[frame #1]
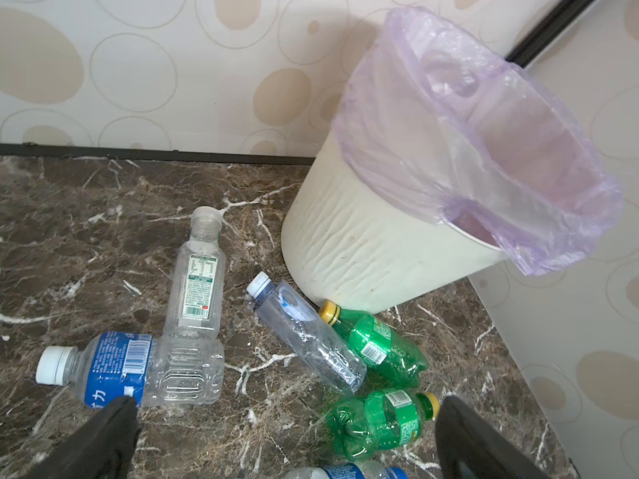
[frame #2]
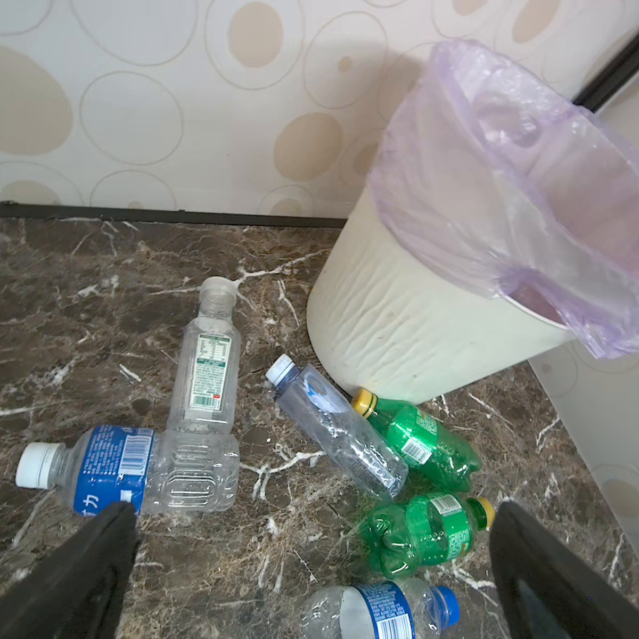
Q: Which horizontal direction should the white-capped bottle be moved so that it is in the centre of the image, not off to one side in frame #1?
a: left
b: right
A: b: right
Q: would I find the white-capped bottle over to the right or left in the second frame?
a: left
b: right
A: a: left
